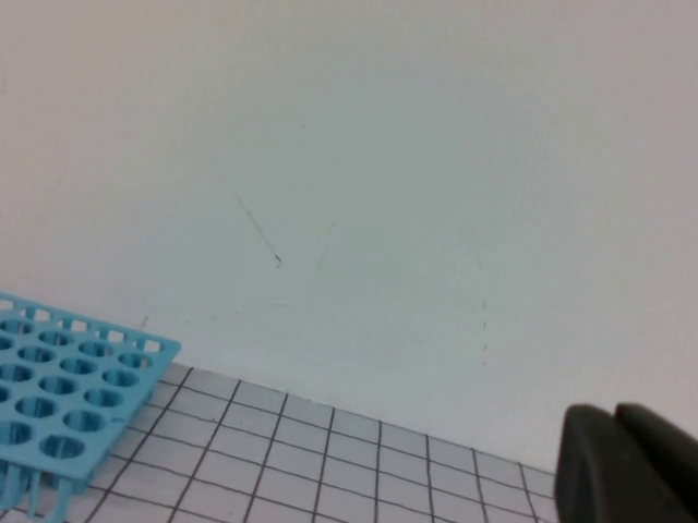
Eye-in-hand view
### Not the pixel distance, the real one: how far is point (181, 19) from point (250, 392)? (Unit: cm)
Roughly 34.9 centimetres in a straight line.

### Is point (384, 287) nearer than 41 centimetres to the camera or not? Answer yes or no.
No

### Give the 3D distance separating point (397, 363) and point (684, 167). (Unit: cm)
My estimate is 31.2 centimetres.

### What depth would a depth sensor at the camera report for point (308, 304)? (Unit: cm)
Estimated at 63.8 centimetres.

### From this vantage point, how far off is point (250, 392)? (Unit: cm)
Its depth is about 64.9 centimetres.

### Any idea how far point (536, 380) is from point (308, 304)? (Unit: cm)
23.5 centimetres or so.

